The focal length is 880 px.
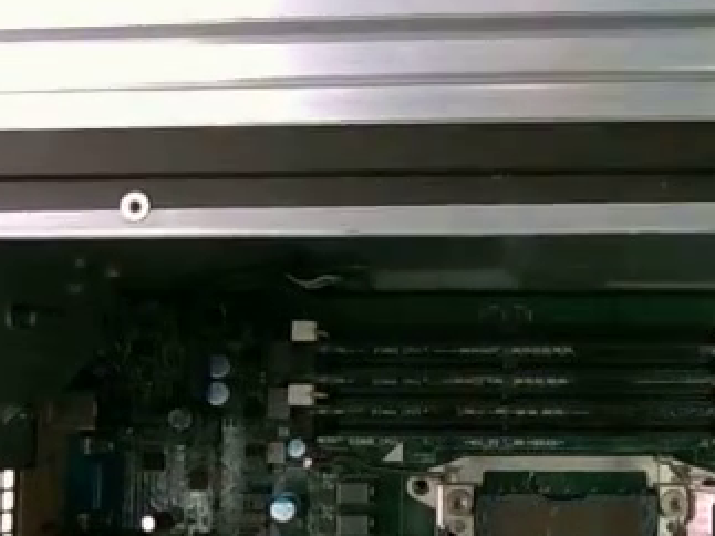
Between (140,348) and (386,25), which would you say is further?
(386,25)

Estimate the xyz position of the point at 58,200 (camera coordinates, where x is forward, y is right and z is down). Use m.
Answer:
(0.157, -0.050, -0.011)

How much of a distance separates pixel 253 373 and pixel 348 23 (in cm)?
13.4

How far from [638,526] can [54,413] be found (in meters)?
0.187

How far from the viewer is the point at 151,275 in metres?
0.276

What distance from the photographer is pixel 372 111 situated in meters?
0.328

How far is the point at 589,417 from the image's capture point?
0.906 ft

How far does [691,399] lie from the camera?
10.64 inches

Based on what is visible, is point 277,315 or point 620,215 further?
point 277,315

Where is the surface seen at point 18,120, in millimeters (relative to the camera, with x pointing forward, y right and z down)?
(354, -126, -54)

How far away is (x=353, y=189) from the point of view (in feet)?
0.485

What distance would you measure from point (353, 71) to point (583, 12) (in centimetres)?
8.7

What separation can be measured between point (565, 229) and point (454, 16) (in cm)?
20.7

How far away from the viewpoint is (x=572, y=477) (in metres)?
0.275

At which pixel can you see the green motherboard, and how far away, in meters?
(220, 466), 0.297 meters

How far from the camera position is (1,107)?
356 mm

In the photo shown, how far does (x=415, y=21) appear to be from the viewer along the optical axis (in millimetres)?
331

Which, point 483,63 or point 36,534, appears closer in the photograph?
point 36,534
